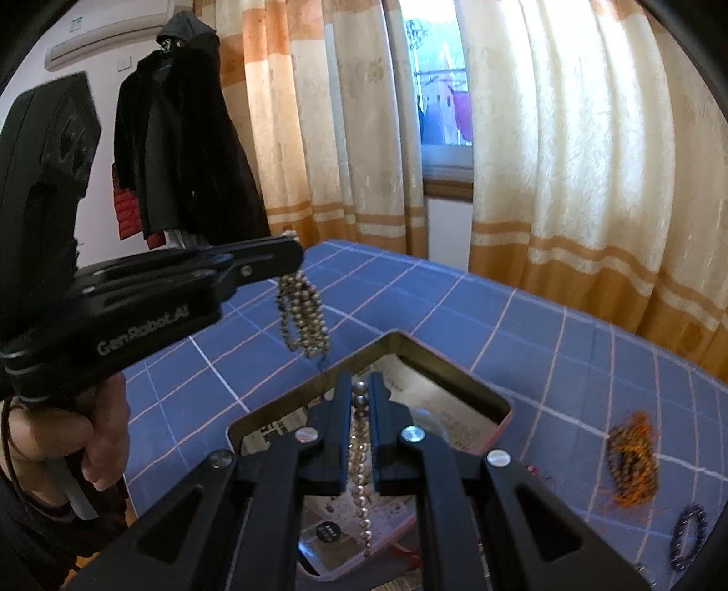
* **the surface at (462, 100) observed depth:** 38.9 inches
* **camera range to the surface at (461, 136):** 43.2 inches
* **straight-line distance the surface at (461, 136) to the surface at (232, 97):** 43.4 inches
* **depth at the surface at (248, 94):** 31.9 inches
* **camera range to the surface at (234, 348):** 14.1 inches
